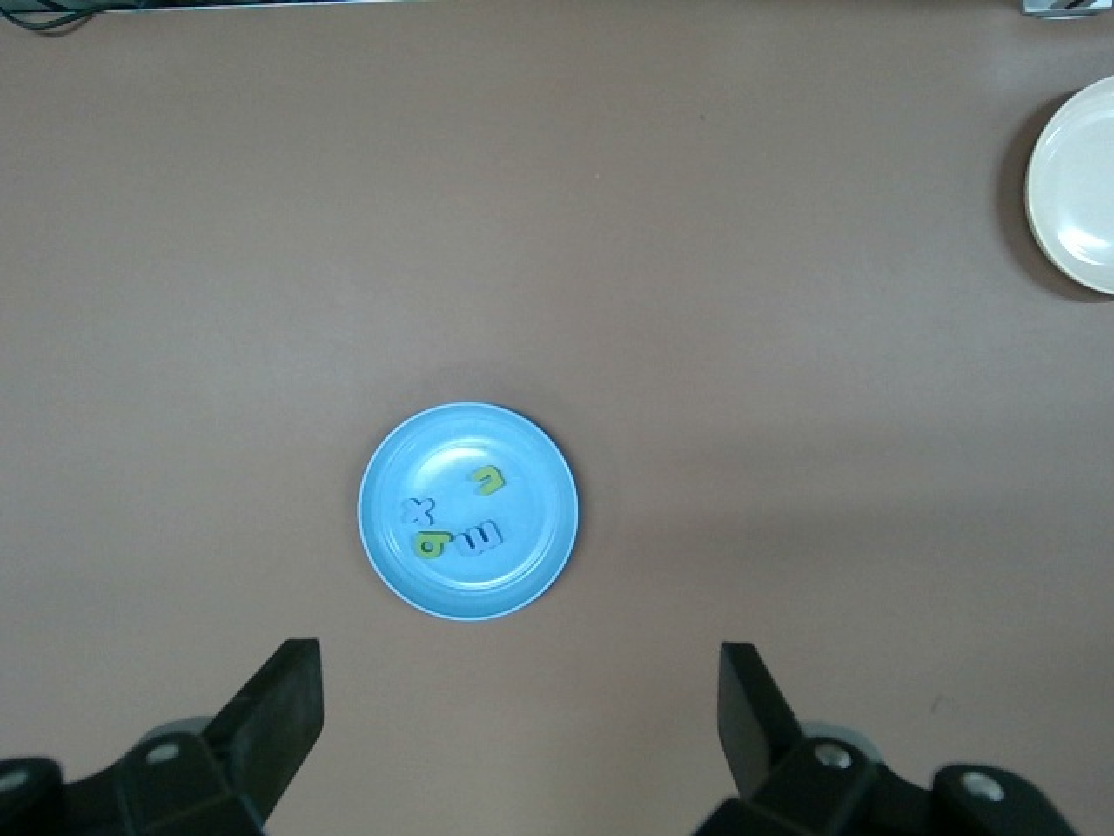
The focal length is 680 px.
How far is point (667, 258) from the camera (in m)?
0.629
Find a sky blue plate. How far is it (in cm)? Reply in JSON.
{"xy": [533, 566], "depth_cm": 62.8}
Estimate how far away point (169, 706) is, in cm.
64.0
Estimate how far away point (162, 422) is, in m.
0.628
